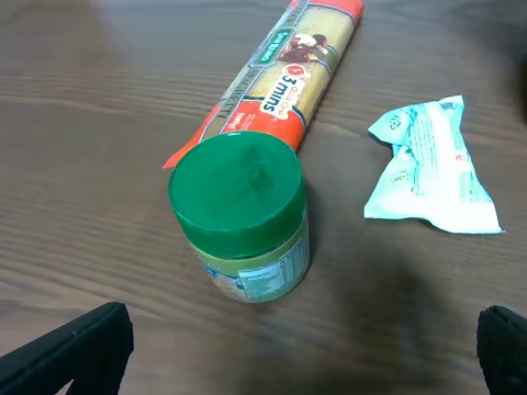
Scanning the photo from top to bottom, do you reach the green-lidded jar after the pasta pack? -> yes
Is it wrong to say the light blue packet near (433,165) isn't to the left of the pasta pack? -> no
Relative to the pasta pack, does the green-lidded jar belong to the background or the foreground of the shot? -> the foreground
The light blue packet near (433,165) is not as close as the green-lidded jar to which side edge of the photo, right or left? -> left
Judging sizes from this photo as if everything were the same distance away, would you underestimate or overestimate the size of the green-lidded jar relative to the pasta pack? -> overestimate
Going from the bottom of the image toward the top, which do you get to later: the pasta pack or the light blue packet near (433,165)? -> the pasta pack
